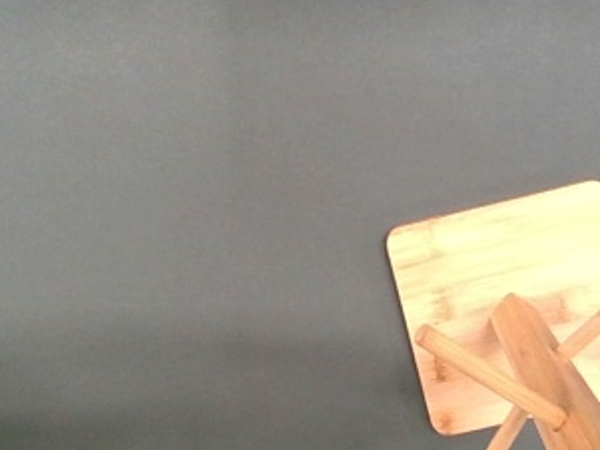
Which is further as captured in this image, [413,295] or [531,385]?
[413,295]

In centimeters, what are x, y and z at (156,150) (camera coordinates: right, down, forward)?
(-10.3, -5.4, 56.7)

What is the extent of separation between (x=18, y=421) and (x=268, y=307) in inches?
8.61

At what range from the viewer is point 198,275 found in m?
0.576

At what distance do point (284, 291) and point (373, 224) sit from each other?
0.083 metres

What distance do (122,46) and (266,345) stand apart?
23.9 cm

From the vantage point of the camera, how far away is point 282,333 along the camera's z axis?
0.575 metres

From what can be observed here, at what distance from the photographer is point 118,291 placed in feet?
1.919

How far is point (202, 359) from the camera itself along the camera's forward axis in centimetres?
58.5

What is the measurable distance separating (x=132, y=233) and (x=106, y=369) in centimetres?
10.8

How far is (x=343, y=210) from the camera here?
0.557m

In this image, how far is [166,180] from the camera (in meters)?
0.569

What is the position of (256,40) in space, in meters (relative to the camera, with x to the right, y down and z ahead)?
(-0.030, -0.129, 0.548)

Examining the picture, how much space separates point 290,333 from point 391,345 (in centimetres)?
7.6

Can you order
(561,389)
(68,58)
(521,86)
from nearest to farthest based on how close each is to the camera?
(561,389) → (521,86) → (68,58)

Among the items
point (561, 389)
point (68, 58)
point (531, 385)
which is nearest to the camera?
point (561, 389)

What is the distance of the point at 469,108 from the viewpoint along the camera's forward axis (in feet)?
1.762

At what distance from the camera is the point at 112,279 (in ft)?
1.916

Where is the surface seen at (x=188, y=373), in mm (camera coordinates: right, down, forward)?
(-84, 113, 588)

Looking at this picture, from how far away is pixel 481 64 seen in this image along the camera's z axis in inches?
20.97

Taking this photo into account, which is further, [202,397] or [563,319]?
[202,397]

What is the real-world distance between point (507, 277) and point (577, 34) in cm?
17.5

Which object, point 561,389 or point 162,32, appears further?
point 162,32
